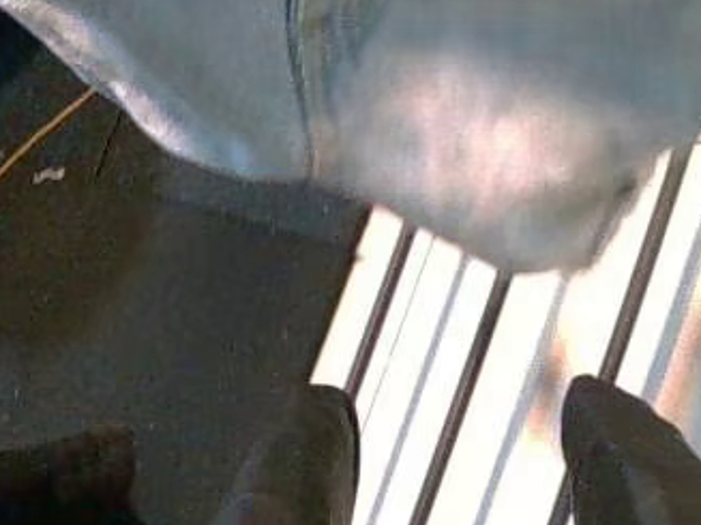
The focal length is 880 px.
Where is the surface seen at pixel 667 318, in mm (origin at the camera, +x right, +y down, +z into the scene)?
(292, 52, 776)

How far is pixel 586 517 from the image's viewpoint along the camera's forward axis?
0.272 feet

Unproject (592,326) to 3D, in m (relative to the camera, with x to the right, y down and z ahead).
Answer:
(0.227, 0.061, 0.792)

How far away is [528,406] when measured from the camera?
31.68 inches

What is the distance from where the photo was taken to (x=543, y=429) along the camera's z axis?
790 mm

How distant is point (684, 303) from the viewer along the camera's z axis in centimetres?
77.2

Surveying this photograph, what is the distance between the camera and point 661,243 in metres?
0.781

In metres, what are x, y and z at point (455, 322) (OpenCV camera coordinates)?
(0.105, 0.060, 0.849)

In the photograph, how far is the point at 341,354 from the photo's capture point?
888 millimetres

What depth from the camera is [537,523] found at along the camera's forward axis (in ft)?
2.514

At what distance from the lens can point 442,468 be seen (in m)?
0.811

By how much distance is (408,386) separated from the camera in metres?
0.855
